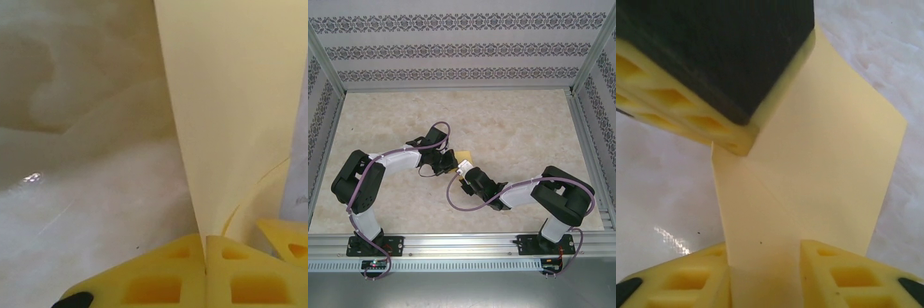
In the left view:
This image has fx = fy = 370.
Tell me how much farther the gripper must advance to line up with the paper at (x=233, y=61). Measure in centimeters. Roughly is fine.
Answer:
5
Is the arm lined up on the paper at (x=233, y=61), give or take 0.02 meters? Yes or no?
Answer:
no
